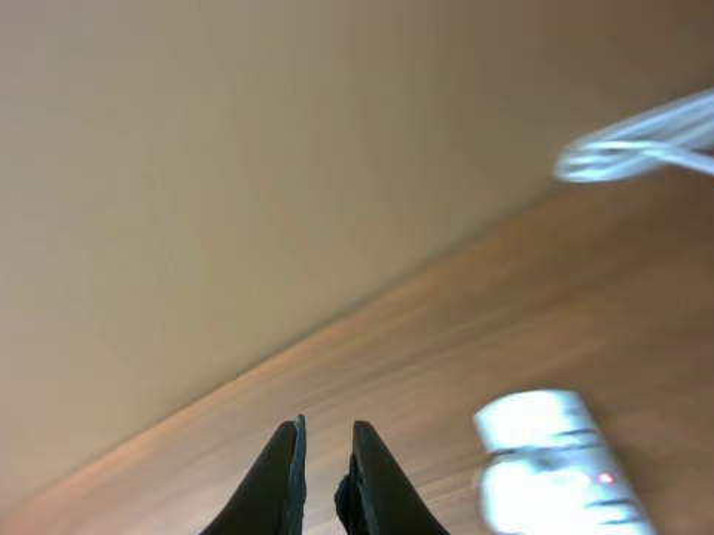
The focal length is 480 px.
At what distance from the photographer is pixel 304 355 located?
62.3 centimetres

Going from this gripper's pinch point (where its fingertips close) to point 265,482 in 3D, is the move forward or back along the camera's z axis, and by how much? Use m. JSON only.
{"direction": "back", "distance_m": 0.028}

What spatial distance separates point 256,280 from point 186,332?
0.124m

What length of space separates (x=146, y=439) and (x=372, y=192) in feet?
1.653

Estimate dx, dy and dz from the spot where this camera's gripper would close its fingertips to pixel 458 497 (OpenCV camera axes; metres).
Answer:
(0.094, 0.165, 0.329)

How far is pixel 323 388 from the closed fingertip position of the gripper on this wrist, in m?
0.492

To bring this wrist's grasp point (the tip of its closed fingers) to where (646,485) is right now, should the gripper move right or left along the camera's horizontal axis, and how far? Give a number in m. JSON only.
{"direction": "right", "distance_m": 0.215}

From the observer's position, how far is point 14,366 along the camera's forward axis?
0.582 metres

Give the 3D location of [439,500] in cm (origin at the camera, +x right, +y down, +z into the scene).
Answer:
(7.2, 20.6, 43.0)

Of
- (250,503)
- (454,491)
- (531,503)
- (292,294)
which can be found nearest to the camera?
(250,503)

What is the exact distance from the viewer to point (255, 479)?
68 mm

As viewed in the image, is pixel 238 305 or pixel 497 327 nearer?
pixel 497 327

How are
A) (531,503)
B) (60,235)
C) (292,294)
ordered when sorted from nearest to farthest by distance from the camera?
1. (531,503)
2. (60,235)
3. (292,294)

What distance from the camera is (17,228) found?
0.457m

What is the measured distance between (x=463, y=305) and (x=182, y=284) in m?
0.319

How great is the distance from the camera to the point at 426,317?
0.554 metres

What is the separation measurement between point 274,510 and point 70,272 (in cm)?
53.7

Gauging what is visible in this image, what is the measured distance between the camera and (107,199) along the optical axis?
1.505ft

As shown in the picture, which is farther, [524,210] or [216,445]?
[216,445]

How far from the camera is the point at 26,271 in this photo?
0.492m

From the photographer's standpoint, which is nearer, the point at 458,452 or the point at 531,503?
the point at 531,503

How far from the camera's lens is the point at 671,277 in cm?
43.7

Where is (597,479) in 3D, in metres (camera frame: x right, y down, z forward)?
(0.173, 0.153, 0.357)

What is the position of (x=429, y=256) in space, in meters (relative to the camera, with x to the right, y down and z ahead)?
(0.087, -0.014, 0.595)

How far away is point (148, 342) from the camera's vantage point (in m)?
0.600

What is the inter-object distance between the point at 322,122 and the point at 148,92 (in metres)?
0.156

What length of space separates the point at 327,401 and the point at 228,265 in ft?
0.641
